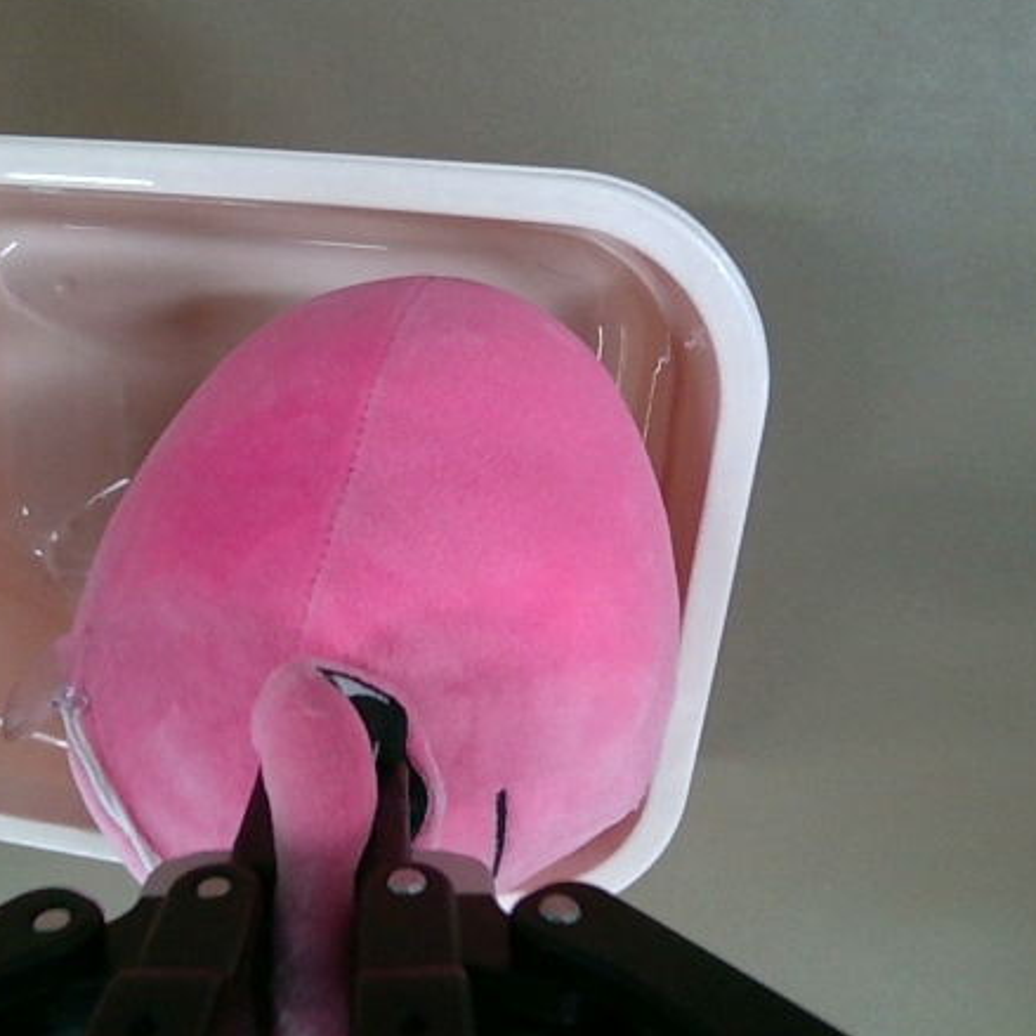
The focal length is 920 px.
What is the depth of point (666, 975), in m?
0.10
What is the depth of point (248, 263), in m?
0.38
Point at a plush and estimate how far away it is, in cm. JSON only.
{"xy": [400, 510], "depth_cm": 18.4}
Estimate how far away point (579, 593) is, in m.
0.19
